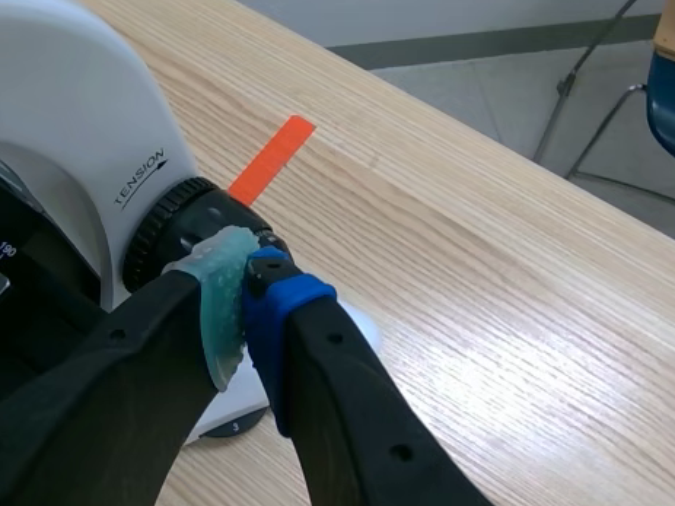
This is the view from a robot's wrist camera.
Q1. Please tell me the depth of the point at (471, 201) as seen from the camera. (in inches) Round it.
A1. approximately 16 inches

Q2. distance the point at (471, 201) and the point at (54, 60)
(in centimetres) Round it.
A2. approximately 31 centimetres

